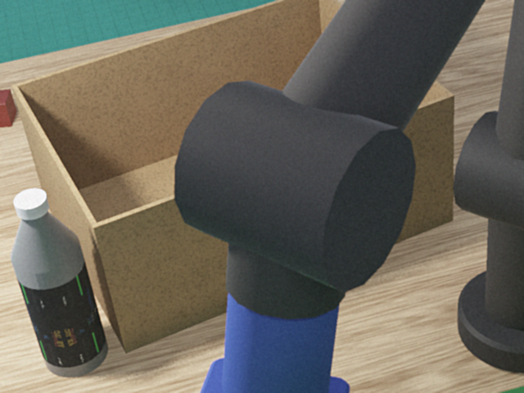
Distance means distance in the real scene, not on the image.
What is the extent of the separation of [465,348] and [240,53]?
1.582 ft

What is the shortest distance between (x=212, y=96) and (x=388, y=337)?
53.8cm

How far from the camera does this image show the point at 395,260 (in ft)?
3.868

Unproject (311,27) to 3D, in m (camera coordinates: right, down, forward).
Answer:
(0.063, -0.215, 1.360)

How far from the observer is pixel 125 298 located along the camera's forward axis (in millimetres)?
1069

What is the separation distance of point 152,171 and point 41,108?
0.562 ft

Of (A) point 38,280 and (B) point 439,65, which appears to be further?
(A) point 38,280

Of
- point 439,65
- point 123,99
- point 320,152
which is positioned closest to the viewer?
point 320,152

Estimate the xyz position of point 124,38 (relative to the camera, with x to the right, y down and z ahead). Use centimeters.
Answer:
(-21.1, -24.1, 163.6)

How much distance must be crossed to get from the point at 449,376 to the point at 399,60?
1.649 feet

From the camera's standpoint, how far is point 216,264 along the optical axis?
43.24 inches

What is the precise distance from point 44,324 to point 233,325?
449mm

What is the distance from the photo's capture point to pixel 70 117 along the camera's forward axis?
4.188 feet

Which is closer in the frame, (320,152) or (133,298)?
(320,152)

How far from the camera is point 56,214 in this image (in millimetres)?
1264

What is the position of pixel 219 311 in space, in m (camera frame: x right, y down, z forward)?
(-0.045, 0.122, 1.137)

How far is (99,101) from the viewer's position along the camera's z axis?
128.2 centimetres

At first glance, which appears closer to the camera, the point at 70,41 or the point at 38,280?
the point at 38,280

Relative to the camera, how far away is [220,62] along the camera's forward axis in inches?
52.31

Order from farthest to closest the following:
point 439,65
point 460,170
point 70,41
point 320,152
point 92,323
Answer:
point 70,41 → point 92,323 → point 460,170 → point 439,65 → point 320,152

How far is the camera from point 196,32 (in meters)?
1.290

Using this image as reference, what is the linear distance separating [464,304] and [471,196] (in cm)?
15.8

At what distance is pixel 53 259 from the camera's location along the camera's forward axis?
1.003 metres
